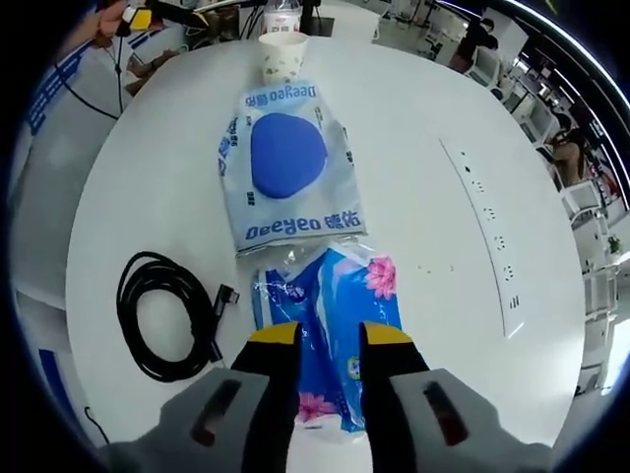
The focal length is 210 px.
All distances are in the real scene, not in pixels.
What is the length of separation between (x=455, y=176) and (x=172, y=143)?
0.365 metres

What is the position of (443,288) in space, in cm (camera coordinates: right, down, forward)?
(11.1, 5.5, 16.9)

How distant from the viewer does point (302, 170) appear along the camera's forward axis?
18.3cm

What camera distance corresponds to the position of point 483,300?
17.0 centimetres

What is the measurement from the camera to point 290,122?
0.668 feet

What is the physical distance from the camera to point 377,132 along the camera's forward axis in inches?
9.24

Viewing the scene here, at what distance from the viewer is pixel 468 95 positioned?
399mm

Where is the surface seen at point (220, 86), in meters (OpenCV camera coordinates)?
(-0.171, -0.232, 0.243)

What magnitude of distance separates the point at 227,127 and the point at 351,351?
0.840 feet

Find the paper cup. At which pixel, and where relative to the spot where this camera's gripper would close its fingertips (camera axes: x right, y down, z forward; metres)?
(283, 54), offset (-0.064, -0.269, 0.054)

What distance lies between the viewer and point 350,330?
12.2cm

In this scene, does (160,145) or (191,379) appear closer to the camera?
(191,379)

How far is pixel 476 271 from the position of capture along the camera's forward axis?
18.1 centimetres

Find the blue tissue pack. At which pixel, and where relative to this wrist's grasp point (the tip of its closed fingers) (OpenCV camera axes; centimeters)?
(330, 346), offset (-0.9, 1.6, -1.5)

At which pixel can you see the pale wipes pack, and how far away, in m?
[287,167], 0.183 m

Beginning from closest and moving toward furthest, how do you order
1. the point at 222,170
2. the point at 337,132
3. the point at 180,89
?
1. the point at 222,170
2. the point at 337,132
3. the point at 180,89

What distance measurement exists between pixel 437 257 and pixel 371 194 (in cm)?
9.0

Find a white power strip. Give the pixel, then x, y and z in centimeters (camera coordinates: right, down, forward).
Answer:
[491, 236], at (21.1, 0.9, 20.3)

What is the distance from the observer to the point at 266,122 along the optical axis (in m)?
0.201

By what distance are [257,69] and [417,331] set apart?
44.0 centimetres

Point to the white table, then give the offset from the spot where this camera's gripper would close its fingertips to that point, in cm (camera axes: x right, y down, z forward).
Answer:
(434,167), offset (12.6, -13.5, 10.1)

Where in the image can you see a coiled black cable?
(165, 313)

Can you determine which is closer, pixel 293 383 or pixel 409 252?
pixel 293 383
